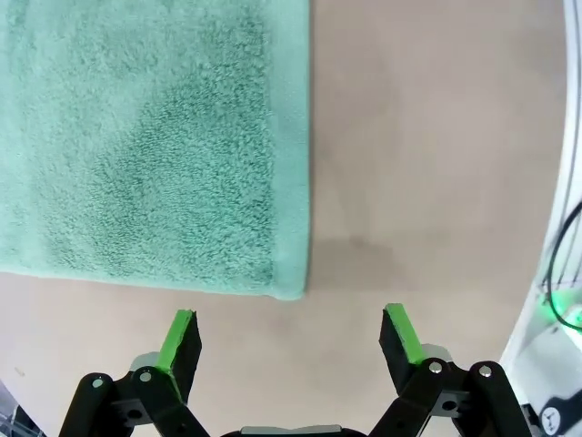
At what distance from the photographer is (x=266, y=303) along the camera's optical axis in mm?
181

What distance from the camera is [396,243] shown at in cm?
15.9

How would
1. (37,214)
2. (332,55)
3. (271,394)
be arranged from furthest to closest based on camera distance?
(271,394) > (37,214) > (332,55)

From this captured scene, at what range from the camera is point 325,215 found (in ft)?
0.51

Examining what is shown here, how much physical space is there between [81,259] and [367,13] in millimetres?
213

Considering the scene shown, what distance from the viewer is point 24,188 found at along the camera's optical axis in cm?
16.8

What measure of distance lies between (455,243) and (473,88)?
7.8 centimetres

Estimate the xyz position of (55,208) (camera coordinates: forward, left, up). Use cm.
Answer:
(17.1, 14.7, 1.0)

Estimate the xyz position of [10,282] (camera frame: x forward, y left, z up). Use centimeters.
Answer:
(20.8, 24.2, -5.1)

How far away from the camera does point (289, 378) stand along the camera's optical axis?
8.14 inches

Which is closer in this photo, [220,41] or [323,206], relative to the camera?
[220,41]

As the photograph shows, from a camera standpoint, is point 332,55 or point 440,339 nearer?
point 332,55

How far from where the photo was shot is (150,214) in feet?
0.54

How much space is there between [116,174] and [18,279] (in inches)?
6.27

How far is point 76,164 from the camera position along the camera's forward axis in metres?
0.16

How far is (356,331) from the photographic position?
18.4 cm

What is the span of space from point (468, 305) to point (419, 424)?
0.12 m
